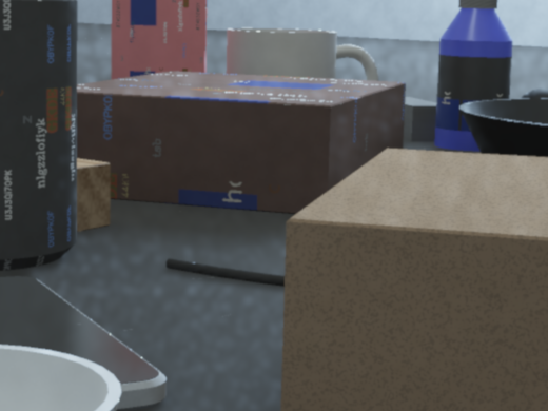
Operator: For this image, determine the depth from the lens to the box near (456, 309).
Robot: 32.0 cm
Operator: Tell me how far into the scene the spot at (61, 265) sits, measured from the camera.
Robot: 54.1 cm
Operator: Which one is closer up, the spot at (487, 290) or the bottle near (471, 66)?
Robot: the spot at (487, 290)
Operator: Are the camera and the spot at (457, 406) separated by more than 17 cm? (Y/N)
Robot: Y
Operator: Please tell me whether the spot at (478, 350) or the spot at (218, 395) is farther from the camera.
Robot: the spot at (218, 395)
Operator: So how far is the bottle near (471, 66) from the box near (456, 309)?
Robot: 66.7 cm
